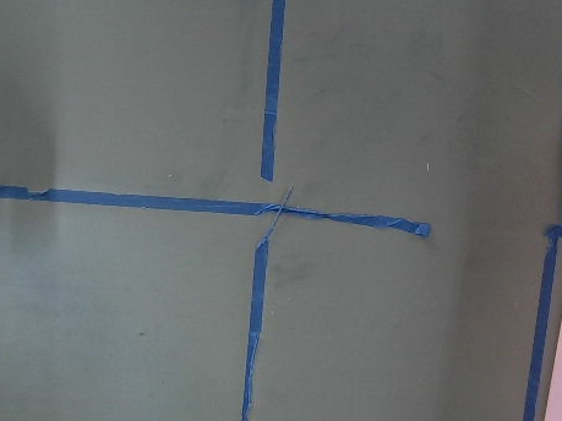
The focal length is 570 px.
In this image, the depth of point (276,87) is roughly 0.452 m.
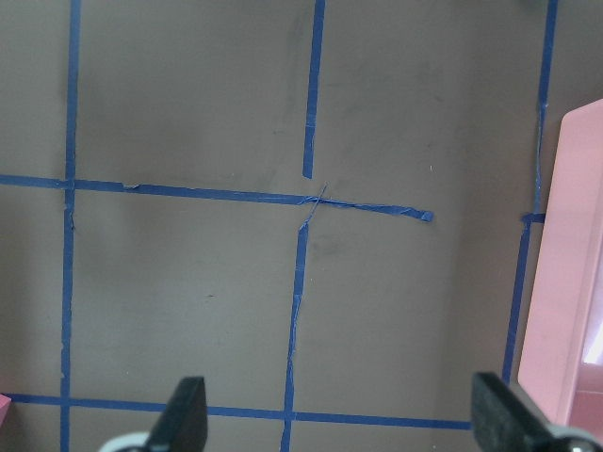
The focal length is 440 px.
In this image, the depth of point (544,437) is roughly 0.109 m.
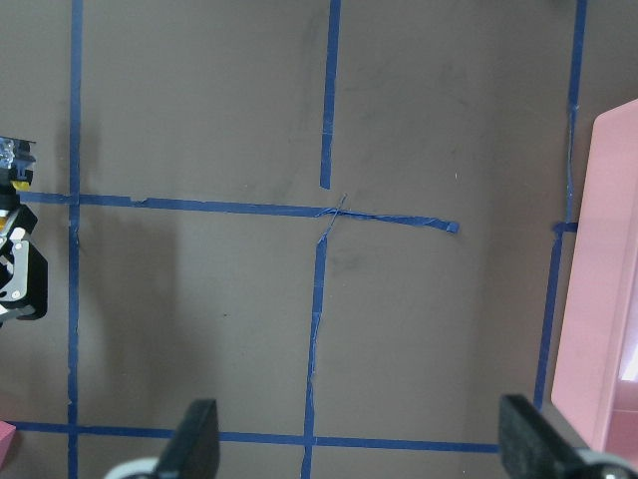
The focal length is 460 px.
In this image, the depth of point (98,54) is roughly 0.436 m.
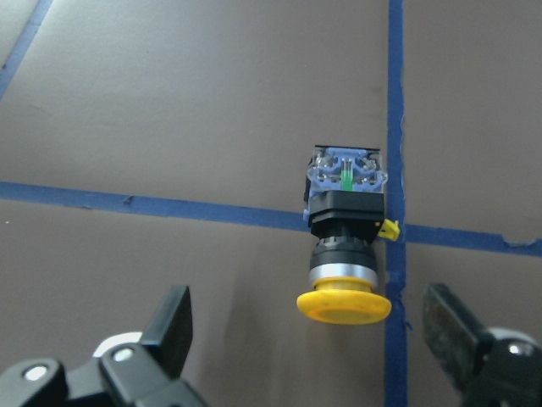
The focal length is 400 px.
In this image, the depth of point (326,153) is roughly 0.187 m.
